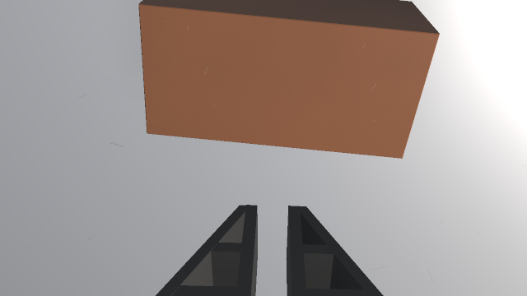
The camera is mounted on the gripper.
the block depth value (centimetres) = 20
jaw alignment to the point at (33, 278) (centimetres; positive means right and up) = -19, -20
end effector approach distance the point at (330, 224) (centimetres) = 16
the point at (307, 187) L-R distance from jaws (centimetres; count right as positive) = +2
